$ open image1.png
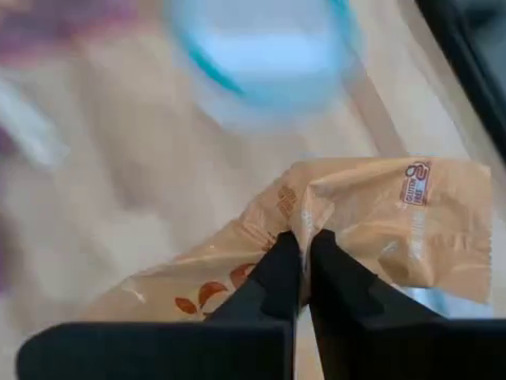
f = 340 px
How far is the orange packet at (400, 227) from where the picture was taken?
10.8 centimetres
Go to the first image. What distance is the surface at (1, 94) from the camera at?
23.1 centimetres
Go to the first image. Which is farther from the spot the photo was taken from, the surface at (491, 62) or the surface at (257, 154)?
the surface at (491, 62)
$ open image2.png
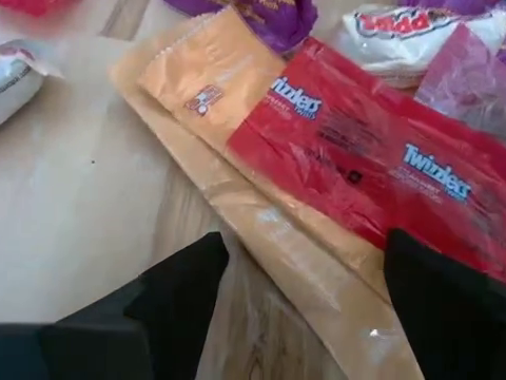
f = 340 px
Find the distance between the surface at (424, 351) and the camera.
8.1 centimetres
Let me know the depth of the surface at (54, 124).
13.3 centimetres
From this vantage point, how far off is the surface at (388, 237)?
10.2 centimetres
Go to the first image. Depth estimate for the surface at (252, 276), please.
7.5 centimetres
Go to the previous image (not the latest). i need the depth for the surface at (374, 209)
10.9 centimetres
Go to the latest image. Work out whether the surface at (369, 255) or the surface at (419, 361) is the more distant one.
the surface at (369, 255)
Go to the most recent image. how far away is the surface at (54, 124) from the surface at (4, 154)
2.0 centimetres
